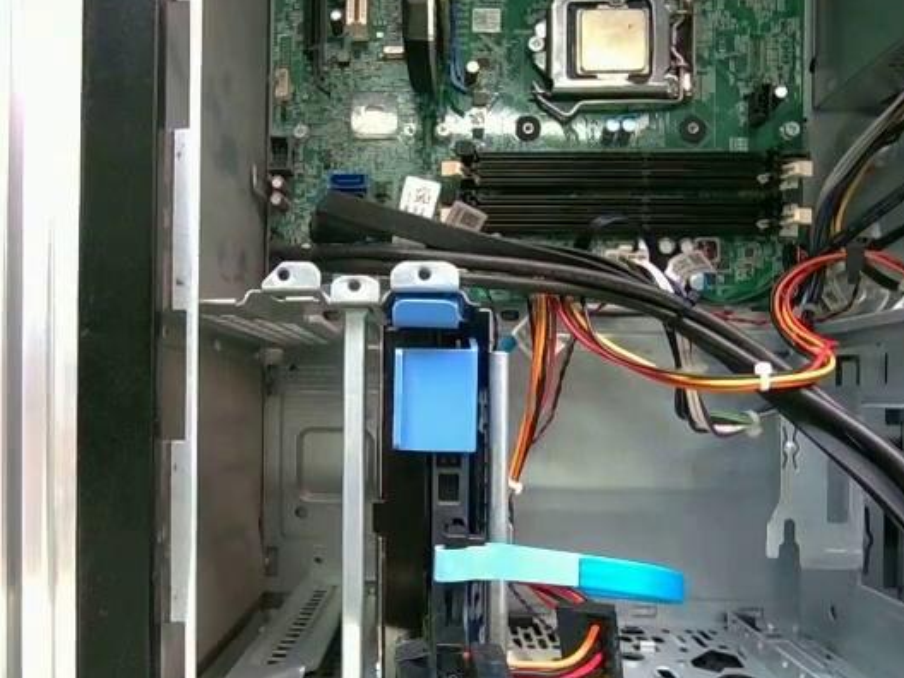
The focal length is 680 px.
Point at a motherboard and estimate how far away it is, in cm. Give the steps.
Location: (559, 112)
Opposite edges: (271, 143), (805, 143)
Span in pixels = 805 − 271 = 534 px
Actual span ≈ 24.7 cm
Distance = focal length × actual span / span in pixels = 680 × 24.7 / 534 = 31.5 cm
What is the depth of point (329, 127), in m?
0.317
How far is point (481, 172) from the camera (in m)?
0.306
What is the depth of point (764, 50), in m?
0.309
